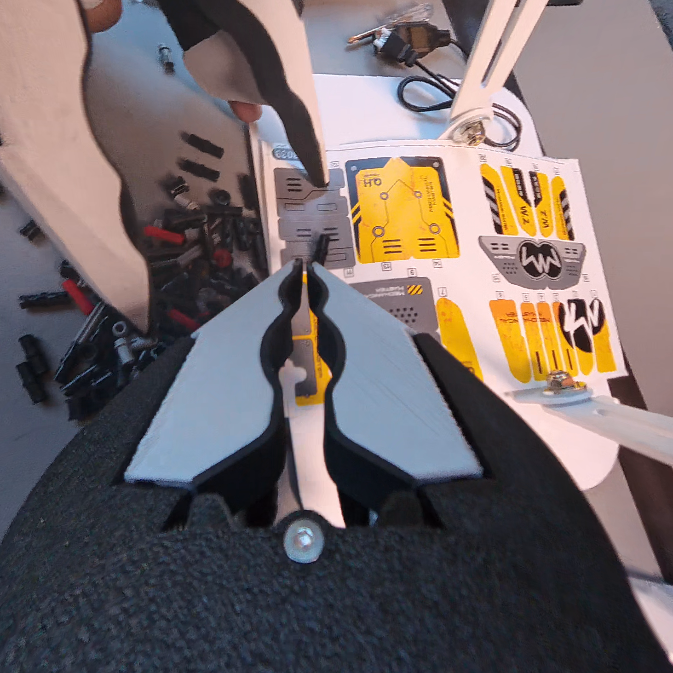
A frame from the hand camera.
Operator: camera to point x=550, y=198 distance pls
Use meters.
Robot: approx. 0.214m
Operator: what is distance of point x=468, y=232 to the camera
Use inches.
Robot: approx. 7.3in
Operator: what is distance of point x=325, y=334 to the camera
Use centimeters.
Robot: approx. 10.5cm
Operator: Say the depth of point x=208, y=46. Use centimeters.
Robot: approx. 13.2cm
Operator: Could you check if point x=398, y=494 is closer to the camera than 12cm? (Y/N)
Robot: Y
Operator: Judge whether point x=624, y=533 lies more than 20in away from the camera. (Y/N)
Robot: N
